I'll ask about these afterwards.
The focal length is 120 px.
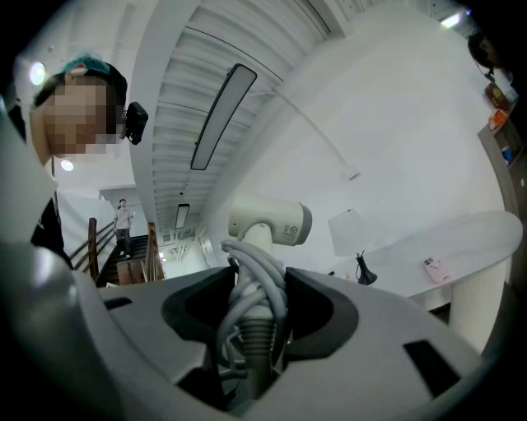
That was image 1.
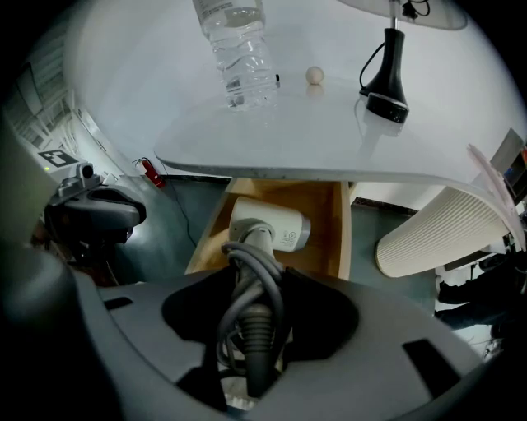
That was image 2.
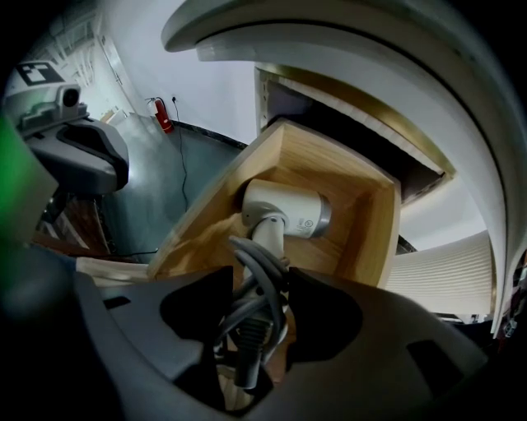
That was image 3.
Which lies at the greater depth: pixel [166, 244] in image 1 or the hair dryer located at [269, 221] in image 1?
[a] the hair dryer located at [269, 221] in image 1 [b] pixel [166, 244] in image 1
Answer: [b] pixel [166, 244] in image 1
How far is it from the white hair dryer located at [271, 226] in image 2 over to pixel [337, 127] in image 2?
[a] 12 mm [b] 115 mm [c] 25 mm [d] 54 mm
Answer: [b] 115 mm
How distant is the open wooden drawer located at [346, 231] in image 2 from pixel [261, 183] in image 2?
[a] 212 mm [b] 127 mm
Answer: [a] 212 mm
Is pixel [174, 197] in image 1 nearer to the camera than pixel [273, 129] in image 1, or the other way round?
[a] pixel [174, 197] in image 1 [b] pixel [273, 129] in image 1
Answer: [b] pixel [273, 129] in image 1
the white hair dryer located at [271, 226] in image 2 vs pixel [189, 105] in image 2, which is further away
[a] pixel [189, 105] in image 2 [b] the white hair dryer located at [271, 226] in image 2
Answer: [a] pixel [189, 105] in image 2
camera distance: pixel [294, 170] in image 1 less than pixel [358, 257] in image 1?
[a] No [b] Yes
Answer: [a] No
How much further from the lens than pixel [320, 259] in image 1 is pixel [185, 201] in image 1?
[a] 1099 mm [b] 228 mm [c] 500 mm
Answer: [a] 1099 mm
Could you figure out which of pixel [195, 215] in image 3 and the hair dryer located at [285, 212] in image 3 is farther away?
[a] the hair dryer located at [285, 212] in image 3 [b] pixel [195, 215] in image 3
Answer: [a] the hair dryer located at [285, 212] in image 3
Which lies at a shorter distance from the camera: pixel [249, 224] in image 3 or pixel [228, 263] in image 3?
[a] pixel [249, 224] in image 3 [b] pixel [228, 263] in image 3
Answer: [a] pixel [249, 224] in image 3
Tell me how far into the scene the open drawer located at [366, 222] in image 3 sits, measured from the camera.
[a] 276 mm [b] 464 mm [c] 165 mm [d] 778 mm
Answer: [c] 165 mm
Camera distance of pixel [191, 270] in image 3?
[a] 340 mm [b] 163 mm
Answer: [b] 163 mm
